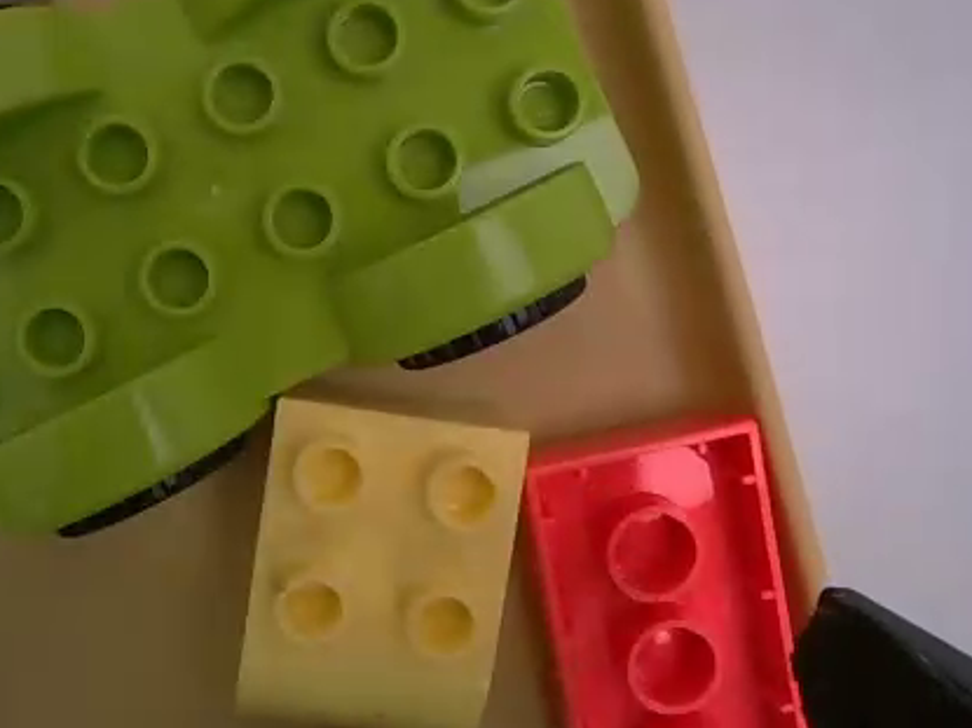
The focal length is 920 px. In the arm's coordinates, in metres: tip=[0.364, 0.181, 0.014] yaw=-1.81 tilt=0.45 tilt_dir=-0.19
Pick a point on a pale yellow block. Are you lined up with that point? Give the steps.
Pale yellow block: pixel (382, 567)
Going straight down, the gripper lands at: (377, 580)
Gap right in the image ≈ 0.001 m
Gap up in the image ≈ 0.001 m
Image right, in the arm's axes = (cos(yaw), sin(yaw)) = (cos(-1.81), sin(-1.81)) = (-0.237, -0.972)
Image up, in the arm's axes = (-sin(yaw), cos(yaw)) = (0.972, -0.237)
Move = gap right × image right + gap up × image up = 0.001 × (-0.237, -0.972) + 0.001 × (0.972, -0.237) = (0.001, -0.001) m
Target = tip + move = (0.364, 0.181) + (0.001, -0.001) = (0.365, 0.180) m
Length of the move = √(0.001² + (-0.001)²) = 0.001 m
Lined up (within 0.02 m)? 0.001 < 0.02, so yes
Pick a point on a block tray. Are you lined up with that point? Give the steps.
Block tray: pixel (92, 658)
Going straight down, the gripper lands at: (377, 580)
Gap right in the image ≈ -0.042 m
Gap up in the image ≈ -0.017 m
Image right, in the arm's axes = (cos(yaw), sin(yaw)) = (cos(-1.81), sin(-1.81)) = (-0.237, -0.972)
Image up, in the arm's axes = (-sin(yaw), cos(yaw)) = (0.972, -0.237)
Move = gap right × image right + gap up × image up = -0.042 × (-0.237, -0.972) + (-0.017) × (0.972, -0.237) = (-0.007, 0.045) m
Target = tip + move = (0.364, 0.181) + (-0.007, 0.045) = (0.357, 0.226) m
Length of the move = √((-0.007)² + 0.045²) = 0.046 m
Lined up (within 0.02 m)? 0.046 ≥ 0.02, so no
